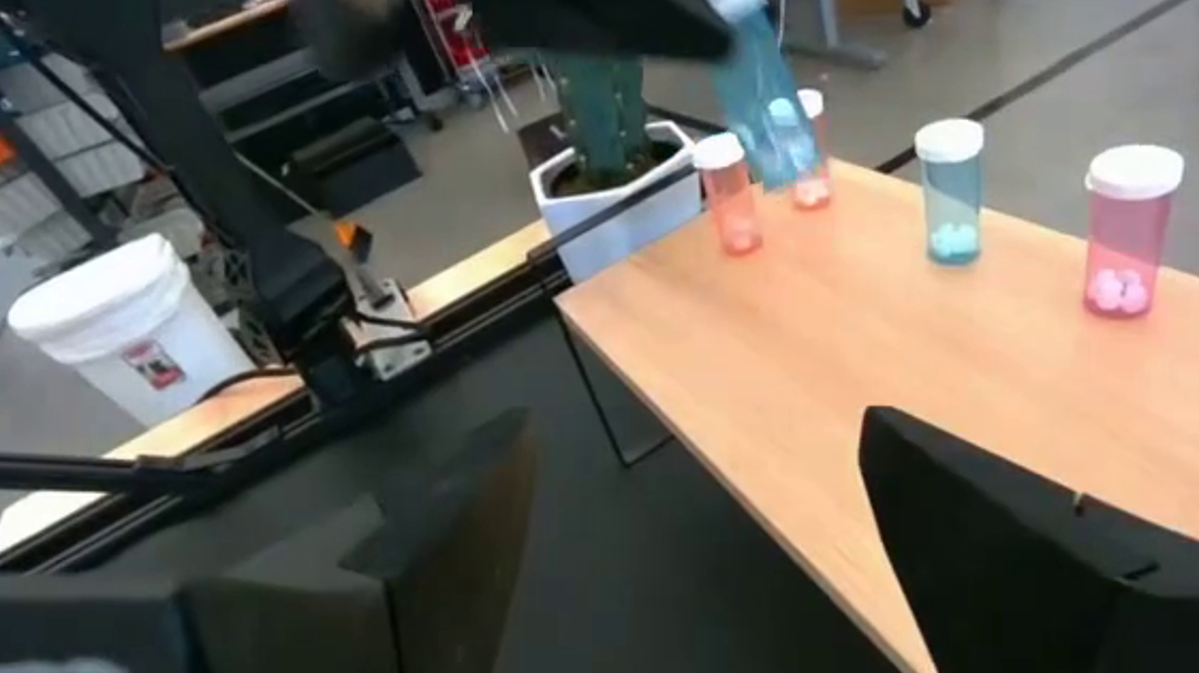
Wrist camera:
Prompt: Which of the two, the pink bottle at x=1129, y=231 or the standing blue bottle at x=950, y=193, is further from the camera?
Options: the pink bottle | the standing blue bottle
Response: the standing blue bottle

Prompt: Before I pick it up, is the standing blue bottle at x=950, y=193 wider than 6 cm?
Options: Yes | No
Response: No

Prompt: Looking at this picture, how long is the pink bottle at x=1129, y=231?
Options: 6.5 cm | 13.6 cm | 3.1 cm | 1.5 cm
Response: 6.5 cm

Prompt: What is the maximum extent of the standing blue bottle at x=950, y=193?
Options: 6.6 cm | 3.3 cm
Response: 6.6 cm

